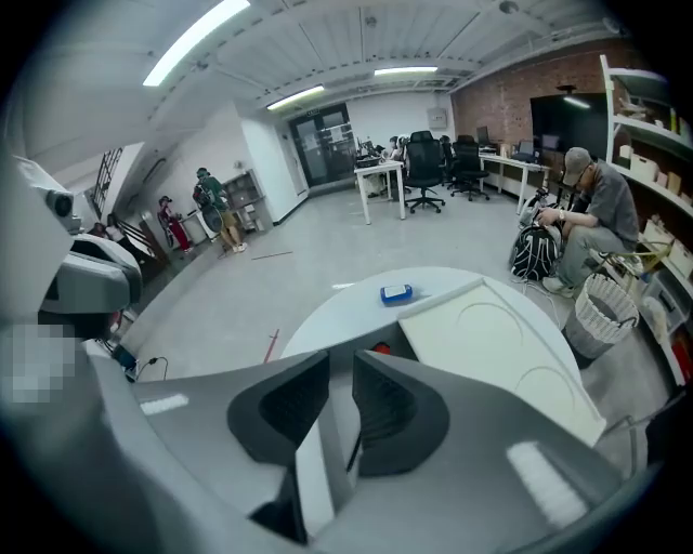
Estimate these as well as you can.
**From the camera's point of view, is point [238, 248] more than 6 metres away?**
Nope.

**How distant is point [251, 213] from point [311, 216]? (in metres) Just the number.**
1.227

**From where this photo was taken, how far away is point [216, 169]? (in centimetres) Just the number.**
261.2

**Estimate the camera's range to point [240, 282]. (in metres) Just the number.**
1.833

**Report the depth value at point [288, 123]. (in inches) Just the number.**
143.7

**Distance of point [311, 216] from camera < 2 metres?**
Nope.

